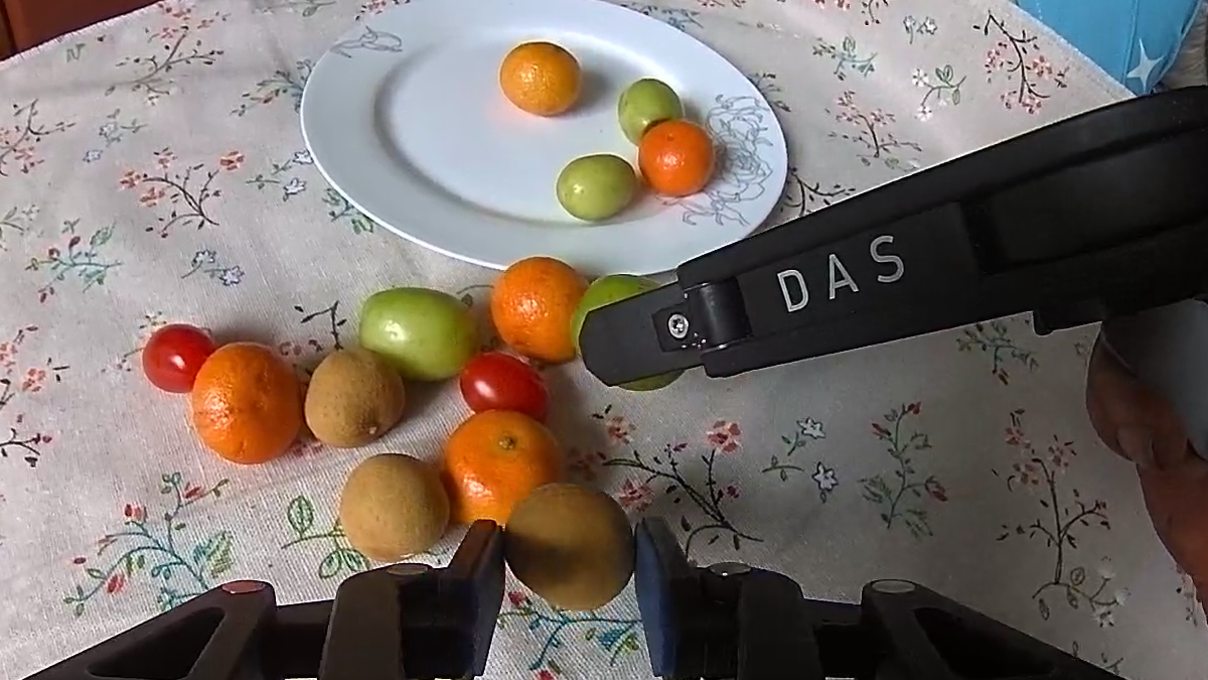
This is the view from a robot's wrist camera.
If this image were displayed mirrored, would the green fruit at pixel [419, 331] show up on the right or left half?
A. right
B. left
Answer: A.
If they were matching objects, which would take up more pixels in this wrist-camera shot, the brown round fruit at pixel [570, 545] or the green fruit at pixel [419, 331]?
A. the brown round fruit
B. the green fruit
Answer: A.
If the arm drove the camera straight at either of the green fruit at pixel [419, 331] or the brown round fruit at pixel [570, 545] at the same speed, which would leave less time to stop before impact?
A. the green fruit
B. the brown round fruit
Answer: B.
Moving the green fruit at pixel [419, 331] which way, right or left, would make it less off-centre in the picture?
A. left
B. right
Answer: B.
